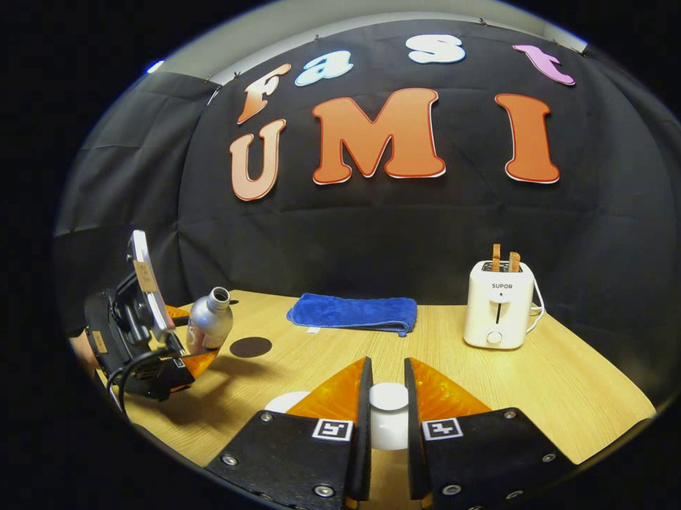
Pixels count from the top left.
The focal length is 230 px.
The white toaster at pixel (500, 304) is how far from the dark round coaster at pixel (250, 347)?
48.6cm
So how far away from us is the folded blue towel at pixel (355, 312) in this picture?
55.0cm
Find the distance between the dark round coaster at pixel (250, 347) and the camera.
41.8cm
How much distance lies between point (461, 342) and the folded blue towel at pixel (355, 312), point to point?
27.4cm
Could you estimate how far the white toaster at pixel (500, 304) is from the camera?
27.8cm
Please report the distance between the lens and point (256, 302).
72.8cm
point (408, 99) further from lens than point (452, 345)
yes
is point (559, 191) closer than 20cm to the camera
no
